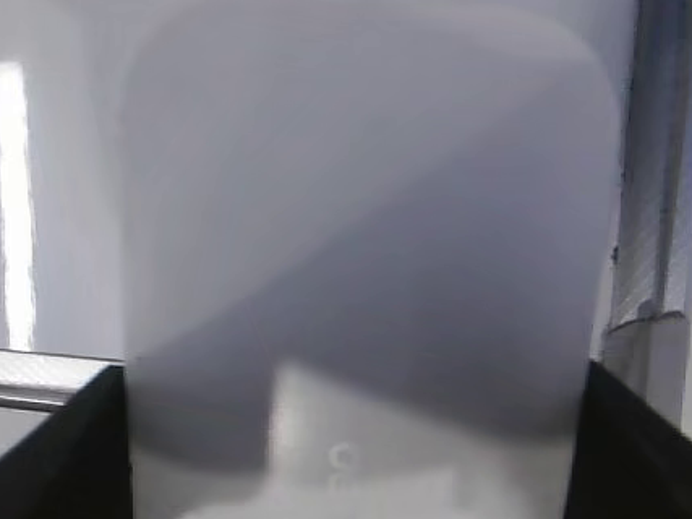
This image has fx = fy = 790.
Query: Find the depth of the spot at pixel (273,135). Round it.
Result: 0.10 m
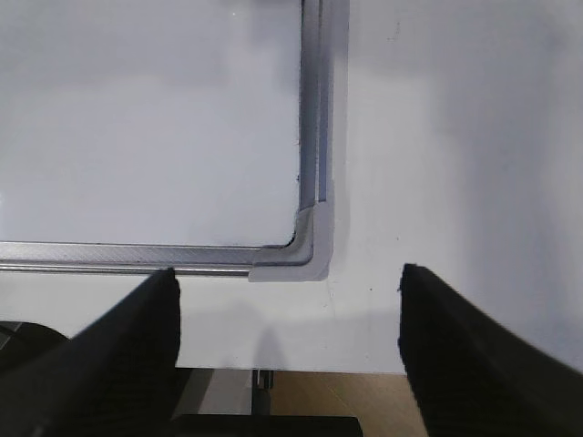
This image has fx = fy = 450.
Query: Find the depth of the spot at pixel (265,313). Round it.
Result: 0.28 m
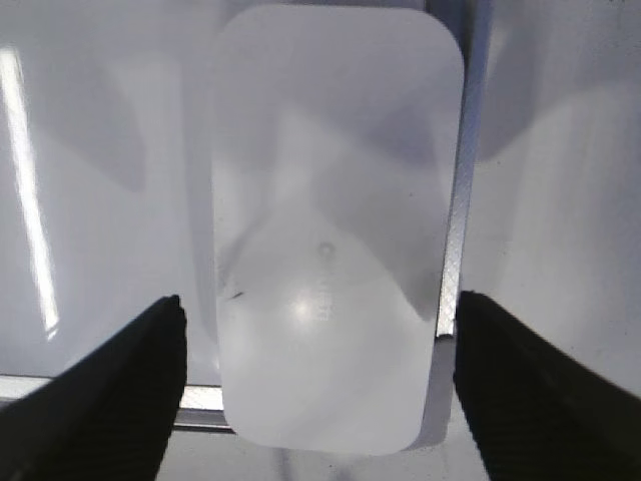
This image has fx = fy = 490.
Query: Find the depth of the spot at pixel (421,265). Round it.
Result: 0.13 m
